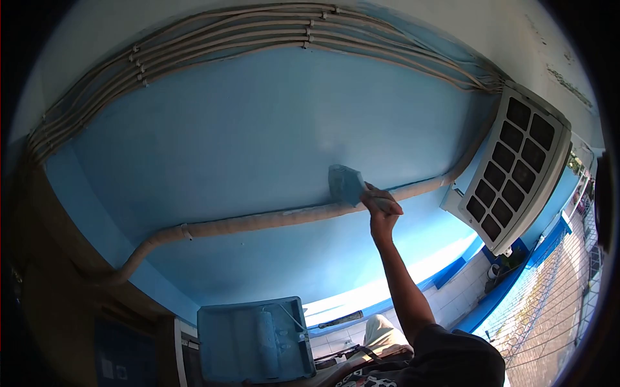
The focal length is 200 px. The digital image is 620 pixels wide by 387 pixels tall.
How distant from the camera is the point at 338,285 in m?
0.997

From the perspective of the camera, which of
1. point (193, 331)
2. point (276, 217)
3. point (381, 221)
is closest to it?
point (381, 221)

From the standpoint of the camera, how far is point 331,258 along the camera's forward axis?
82.6cm

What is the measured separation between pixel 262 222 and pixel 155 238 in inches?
12.89

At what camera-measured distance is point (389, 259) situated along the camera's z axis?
420 millimetres

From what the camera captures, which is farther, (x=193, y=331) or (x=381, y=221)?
(x=193, y=331)

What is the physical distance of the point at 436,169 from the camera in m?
0.634

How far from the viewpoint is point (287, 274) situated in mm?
828

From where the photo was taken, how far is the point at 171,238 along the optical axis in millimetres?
456

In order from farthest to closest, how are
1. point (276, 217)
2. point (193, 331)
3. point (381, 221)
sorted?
point (193, 331) → point (276, 217) → point (381, 221)

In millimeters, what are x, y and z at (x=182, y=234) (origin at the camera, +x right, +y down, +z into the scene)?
(-347, 92, 467)

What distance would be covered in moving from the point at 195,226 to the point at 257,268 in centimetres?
36.2

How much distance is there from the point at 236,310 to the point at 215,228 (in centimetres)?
34.4

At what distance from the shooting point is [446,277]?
7.577 feet

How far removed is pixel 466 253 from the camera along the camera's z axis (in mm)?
1953

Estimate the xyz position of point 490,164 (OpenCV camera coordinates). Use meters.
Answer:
(0.604, -0.121, 0.437)

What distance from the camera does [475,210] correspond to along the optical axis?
20.41 inches

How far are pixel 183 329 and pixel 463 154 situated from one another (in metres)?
1.386

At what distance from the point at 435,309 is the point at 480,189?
109.31 inches

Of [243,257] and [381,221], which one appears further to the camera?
[243,257]

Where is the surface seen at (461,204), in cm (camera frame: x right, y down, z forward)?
(58.4, 1.0, 59.0)

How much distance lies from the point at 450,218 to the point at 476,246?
1.603 meters
